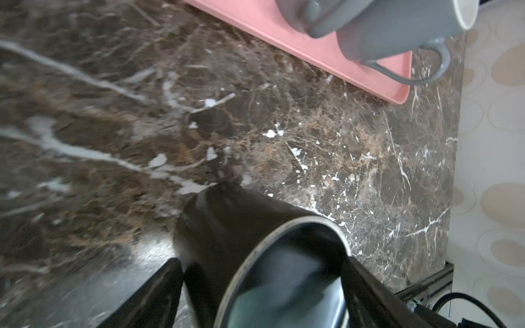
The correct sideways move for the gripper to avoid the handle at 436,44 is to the left.
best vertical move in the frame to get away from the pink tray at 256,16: down
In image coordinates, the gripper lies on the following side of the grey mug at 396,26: left.
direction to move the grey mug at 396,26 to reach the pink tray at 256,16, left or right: left
